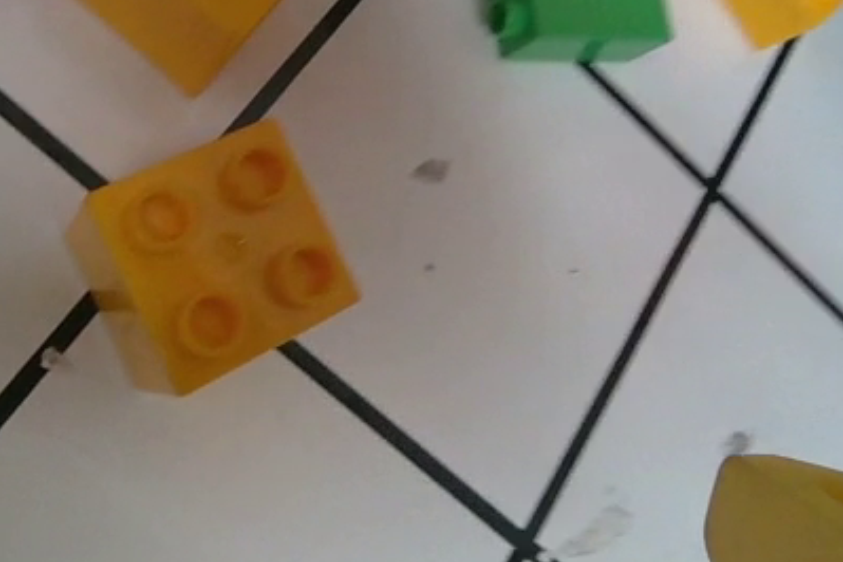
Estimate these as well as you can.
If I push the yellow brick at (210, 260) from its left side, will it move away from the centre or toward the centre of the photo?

Toward the centre

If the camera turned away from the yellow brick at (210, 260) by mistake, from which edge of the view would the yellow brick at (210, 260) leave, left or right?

Left

